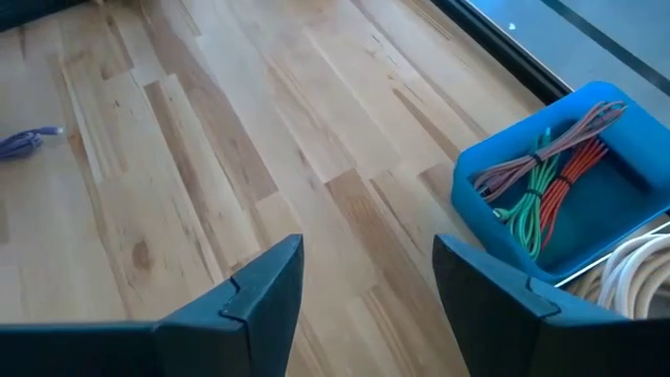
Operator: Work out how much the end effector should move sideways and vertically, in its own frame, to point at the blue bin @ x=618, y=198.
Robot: right 26.9 centimeters, down 7.2 centimeters
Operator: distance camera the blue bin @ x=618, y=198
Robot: 34.0 centimeters
